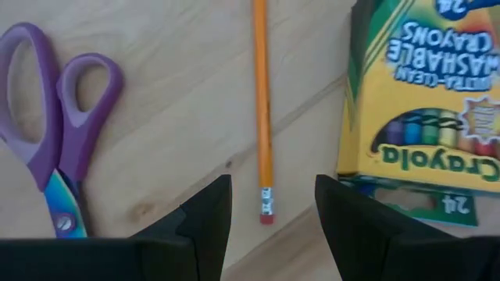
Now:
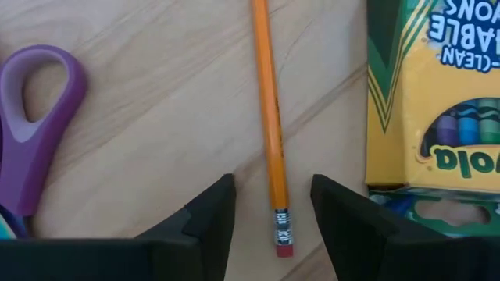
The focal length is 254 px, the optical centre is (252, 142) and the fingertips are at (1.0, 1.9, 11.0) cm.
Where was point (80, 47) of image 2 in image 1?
[118, 54]
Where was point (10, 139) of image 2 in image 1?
[69, 124]
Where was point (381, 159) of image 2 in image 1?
[346, 153]
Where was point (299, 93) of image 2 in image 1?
[289, 96]
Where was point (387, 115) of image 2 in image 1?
[354, 118]
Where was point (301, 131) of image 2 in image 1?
[287, 128]
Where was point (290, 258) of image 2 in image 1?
[271, 225]
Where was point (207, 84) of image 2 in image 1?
[214, 87]
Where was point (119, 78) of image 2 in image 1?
[146, 79]
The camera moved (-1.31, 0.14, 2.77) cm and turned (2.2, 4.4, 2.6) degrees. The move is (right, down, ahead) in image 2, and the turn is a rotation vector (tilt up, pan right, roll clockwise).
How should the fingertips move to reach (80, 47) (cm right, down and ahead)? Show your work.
Same point in image 1: (118, 54)
Lens distortion: small
With the camera's turn undone = (118, 54) rotated by (-2.2, -4.4, -2.6) degrees = (90, 68)
Disparity in y = 68 - 47 = 21 px
Pixels from centre = 68 - 142 = -74 px
Depth = (focal length × move down - pixels from centre × move ahead) / disparity = (254 × 0.14 - (-74) × 2.77) / 21 = (35.56 - (-204.98)) / 21 = 240.54 / 21 = 11.5 cm
Right of the camera = (x - centre x) × depth / focal length = (80 - 252) × 11.5 / 254 = -7.8 cm
Down from the camera = (y - centre y) × depth / focal length = (47 - 142) × 11.5 / 254 = -4.3 cm
Offset = (right, down, depth) - fingertips = (-7.8, -4.3, 11.5) - (1.0, 1.9, 11.0) = (-8.8, -6.2, 0.5) cm
Between the fingers? no
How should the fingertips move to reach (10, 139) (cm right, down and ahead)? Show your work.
Same point in image 1: (69, 124)
Lens distortion: small
With the camera's turn undone = (69, 124) rotated by (-2.2, -4.4, -2.6) degrees = (37, 142)
Disparity in x = 37 - 10 = 27 px
Pixels from centre = 37 - 252 = -215 px
Depth = (focal length × move right - pixels from centre × move ahead) / disparity = (254 × (-1.31) - (-215) × 2.77) / 27 = (-332.74 - (-595.55)) / 27 = 262.81 / 27 = 9.7 cm
Right of the camera = (x - centre x) × depth / focal length = (10 - 252) × 9.7 / 254 = -9.2 cm
Down from the camera = (y - centre y) × depth / focal length = (139 - 142) × 9.7 / 254 = -0.1 cm
Offset = (right, down, depth) - fingertips = (-9.2, -0.1, 9.7) - (1.0, 1.9, 11.0) = (-10.2, -2.0, -1.3) cm
Between the fingers? no
